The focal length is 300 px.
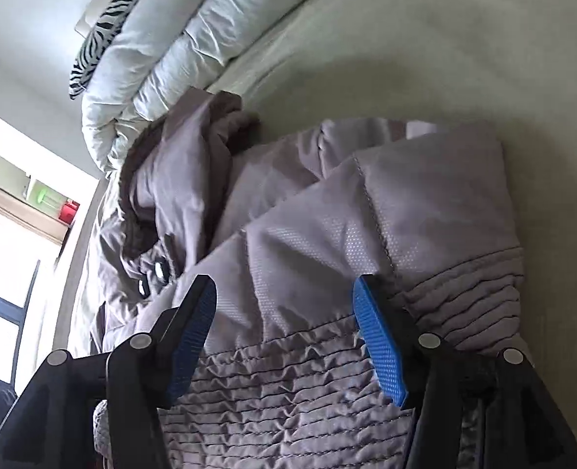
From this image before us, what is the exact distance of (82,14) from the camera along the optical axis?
39.05 inches

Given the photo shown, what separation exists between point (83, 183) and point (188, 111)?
66.99 inches

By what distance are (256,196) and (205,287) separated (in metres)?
0.092

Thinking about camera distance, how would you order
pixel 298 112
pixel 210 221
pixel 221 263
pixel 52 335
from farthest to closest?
pixel 52 335 > pixel 298 112 > pixel 210 221 > pixel 221 263

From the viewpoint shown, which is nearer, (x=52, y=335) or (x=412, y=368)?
(x=412, y=368)

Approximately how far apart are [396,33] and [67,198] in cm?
224.7

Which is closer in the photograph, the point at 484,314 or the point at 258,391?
the point at 484,314

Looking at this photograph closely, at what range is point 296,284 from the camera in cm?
13.2

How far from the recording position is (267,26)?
446 millimetres

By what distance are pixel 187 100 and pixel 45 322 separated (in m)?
1.790

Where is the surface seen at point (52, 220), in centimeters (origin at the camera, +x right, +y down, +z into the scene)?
(-174.4, -5.6, 173.4)

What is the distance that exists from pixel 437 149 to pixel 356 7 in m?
0.292

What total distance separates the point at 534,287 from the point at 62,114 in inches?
87.75

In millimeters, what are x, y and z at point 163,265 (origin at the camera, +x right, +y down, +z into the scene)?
(-106, 28, 241)

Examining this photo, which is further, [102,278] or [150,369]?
[102,278]

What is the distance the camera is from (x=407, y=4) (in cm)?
22.0

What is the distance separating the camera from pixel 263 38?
1.495 ft

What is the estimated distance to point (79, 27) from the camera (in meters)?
1.020

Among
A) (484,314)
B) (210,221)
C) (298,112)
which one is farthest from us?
(298,112)

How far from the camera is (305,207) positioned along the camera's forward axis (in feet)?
0.470

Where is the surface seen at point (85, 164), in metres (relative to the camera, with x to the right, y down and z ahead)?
(-1.246, -0.398, 1.507)

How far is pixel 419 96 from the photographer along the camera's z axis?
177 millimetres

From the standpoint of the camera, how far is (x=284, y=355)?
4.93 inches
